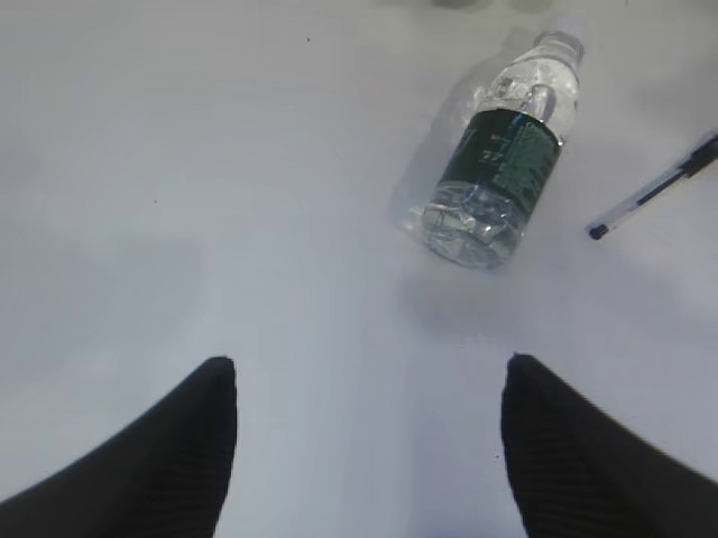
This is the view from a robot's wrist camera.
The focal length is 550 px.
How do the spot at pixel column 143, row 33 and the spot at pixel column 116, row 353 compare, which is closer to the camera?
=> spot at pixel column 116, row 353
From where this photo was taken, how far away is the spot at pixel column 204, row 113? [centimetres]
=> 37.3
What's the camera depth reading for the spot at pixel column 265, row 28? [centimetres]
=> 39.3
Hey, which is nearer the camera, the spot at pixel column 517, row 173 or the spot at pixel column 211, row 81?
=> spot at pixel column 517, row 173
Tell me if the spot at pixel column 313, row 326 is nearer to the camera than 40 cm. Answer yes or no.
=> yes
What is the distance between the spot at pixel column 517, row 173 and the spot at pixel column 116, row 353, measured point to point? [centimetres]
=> 25.8
